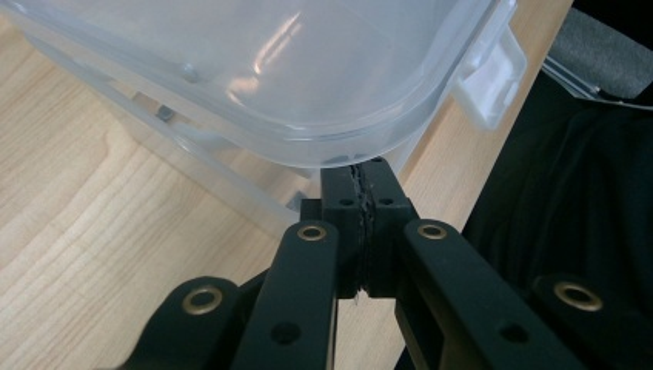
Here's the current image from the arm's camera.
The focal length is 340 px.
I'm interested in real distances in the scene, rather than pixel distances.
What is the Euclidean distance between point (250, 216) and point (476, 239)?
Answer: About 0.215 m apart.
What is the Euclidean distance between point (391, 273) and the latch near (495, 79)?
Answer: About 0.190 m apart.
What is the Euclidean distance between point (147, 239) and point (88, 261)?
Answer: About 0.036 m apart.
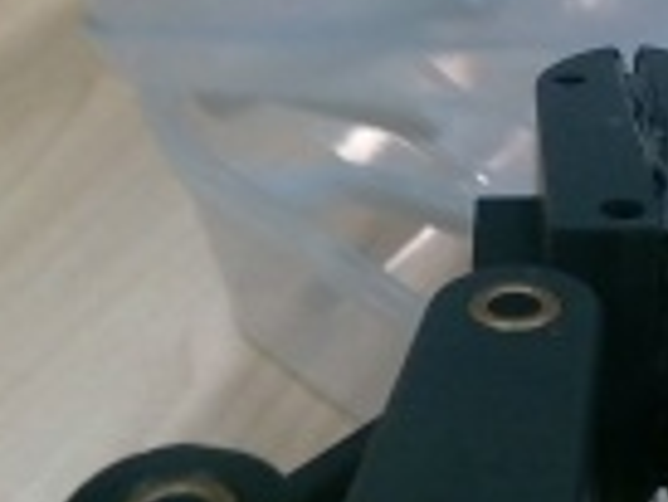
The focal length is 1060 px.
What is the Euclidean distance between point (631, 241) and point (412, 470)?
Answer: About 0.031 m apart.
What is the Euclidean distance between point (17, 221) and point (577, 251)?
Answer: About 0.299 m apart.
What is the Euclidean distance between point (56, 455) and point (95, 129)?
Answer: About 0.114 m apart.
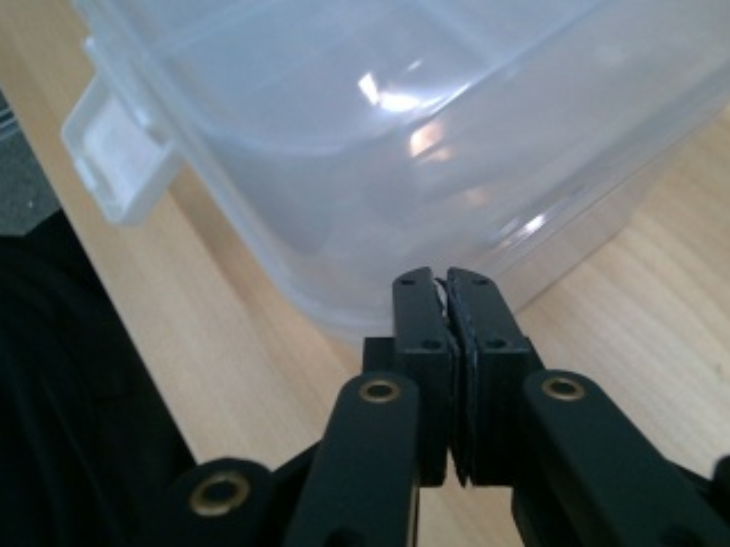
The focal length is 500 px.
What is the Euclidean distance between point (279, 331) and point (459, 406)?
Answer: About 0.186 m apart.
What is the Euclidean distance between point (65, 472) and point (669, 390)?
Answer: About 0.297 m apart.
What is the Euclidean distance between point (325, 119) and point (37, 482)?
Answer: About 0.243 m apart.
